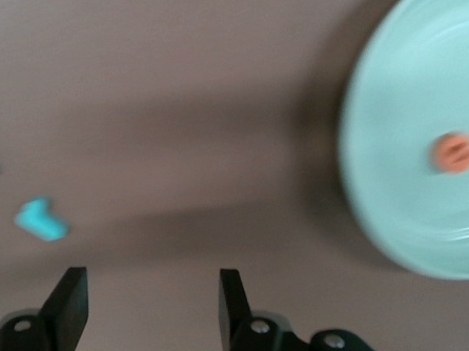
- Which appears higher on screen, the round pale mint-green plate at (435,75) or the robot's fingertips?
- the round pale mint-green plate at (435,75)
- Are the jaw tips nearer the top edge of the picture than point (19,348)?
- yes
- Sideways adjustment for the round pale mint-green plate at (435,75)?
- 6.4 in to the right
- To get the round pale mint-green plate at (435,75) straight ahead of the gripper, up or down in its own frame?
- up
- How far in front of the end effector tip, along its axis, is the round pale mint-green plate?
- 3.5 in
